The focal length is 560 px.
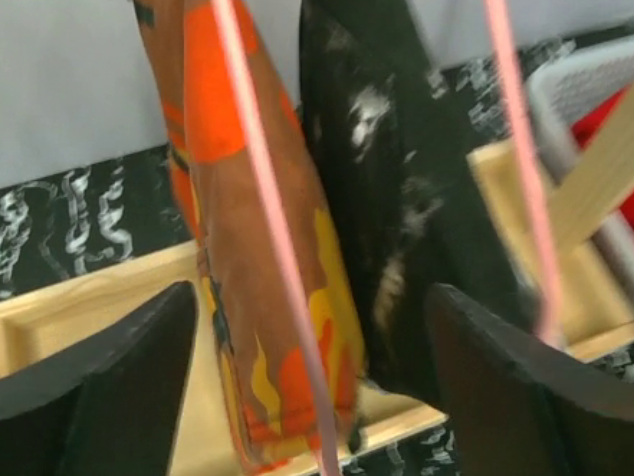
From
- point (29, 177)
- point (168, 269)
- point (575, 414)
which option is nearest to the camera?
point (575, 414)

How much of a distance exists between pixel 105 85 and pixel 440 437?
472 mm

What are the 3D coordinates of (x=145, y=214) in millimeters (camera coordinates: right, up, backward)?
(-191, 26, -627)

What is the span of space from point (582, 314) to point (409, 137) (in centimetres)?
41.0

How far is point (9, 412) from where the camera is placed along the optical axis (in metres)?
0.064

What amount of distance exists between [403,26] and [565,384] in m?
0.219

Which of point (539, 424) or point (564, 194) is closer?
point (539, 424)

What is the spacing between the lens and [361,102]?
251 millimetres

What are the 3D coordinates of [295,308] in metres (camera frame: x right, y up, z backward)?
(-0.008, -0.026, -0.209)

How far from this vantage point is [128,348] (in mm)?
97

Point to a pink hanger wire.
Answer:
(281, 249)

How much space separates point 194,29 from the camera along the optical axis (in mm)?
264

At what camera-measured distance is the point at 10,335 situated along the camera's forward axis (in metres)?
0.527

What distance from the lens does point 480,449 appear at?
0.345 feet

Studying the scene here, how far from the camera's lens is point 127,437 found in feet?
0.316

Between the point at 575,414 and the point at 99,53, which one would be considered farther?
the point at 99,53

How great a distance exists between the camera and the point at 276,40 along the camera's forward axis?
58.5cm

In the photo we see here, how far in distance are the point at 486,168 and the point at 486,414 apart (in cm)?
56.0
